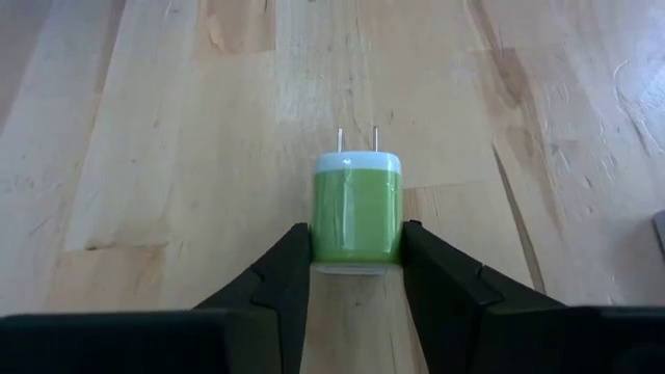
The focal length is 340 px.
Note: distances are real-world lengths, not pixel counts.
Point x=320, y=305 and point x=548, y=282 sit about 3.1 inches from each other.
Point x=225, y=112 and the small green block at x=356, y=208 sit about 3.4 inches from each other.
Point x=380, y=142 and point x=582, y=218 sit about 3.1 inches from each other.
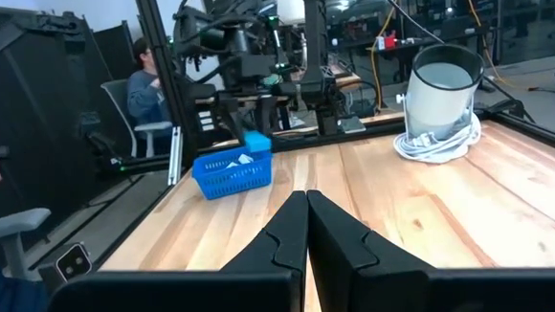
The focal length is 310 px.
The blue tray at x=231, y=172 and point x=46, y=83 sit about 110.2 inches from each other.
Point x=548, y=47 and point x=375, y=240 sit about 229.0 inches from each other.
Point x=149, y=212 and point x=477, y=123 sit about 24.8 inches from each other.
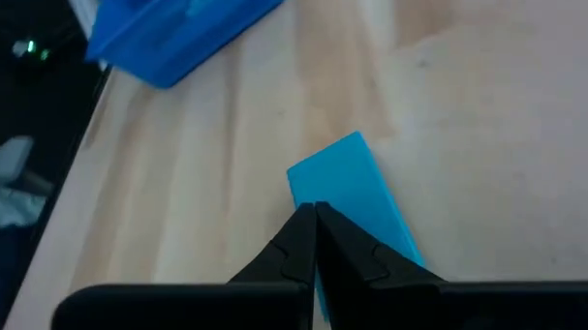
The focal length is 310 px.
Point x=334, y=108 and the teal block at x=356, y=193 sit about 2.1 inches from each other.
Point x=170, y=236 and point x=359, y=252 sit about 5.1 inches from each other.
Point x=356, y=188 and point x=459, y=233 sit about 1.4 inches from each other.
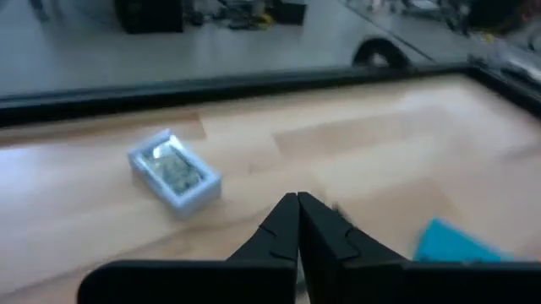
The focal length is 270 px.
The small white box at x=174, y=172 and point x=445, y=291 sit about 6.8 inches from each other.
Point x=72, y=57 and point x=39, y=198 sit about 87.3 inches from each other.
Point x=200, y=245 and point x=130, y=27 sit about 99.2 inches from each other.
